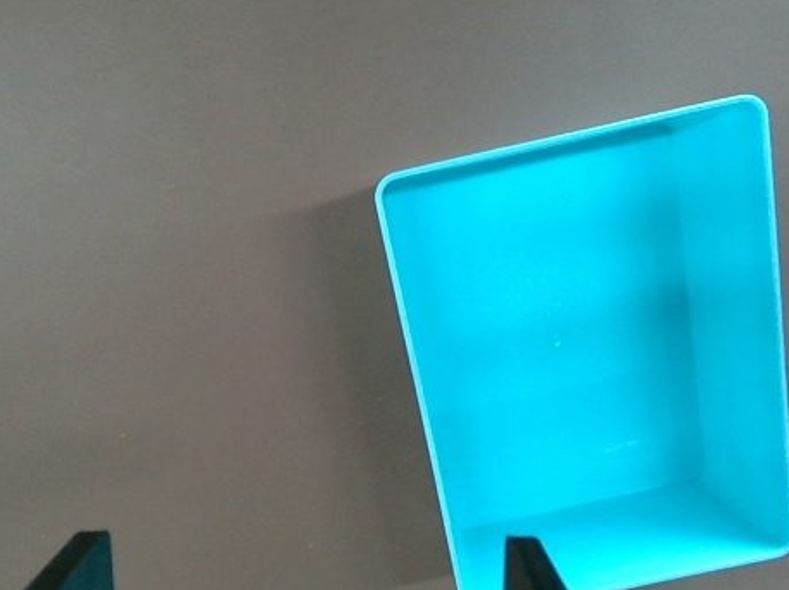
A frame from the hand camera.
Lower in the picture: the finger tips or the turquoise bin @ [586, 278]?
The finger tips.
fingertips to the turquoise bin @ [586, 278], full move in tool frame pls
191 mm to the right, 41 mm up, 360 mm forward.
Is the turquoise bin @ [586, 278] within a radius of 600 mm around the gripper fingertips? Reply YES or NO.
YES.
